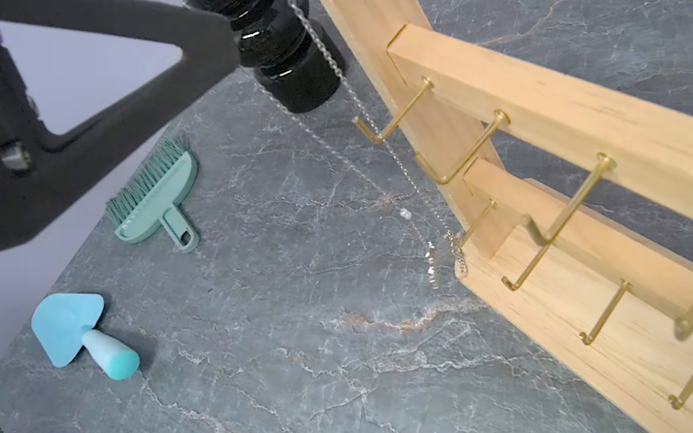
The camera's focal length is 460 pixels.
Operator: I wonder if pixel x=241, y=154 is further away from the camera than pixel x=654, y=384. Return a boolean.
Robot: true
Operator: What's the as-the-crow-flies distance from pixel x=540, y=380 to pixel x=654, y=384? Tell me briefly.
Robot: Straight line: 6.3 centimetres.
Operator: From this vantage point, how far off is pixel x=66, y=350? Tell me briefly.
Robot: It's about 53.2 centimetres away.
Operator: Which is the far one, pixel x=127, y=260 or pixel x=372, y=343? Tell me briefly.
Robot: Pixel x=127, y=260 is the more distant one.
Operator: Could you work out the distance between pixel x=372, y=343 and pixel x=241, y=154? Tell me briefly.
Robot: It comes to 29.4 centimetres.
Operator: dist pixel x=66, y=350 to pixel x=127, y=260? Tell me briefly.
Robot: Roughly 10.0 centimetres in a straight line.
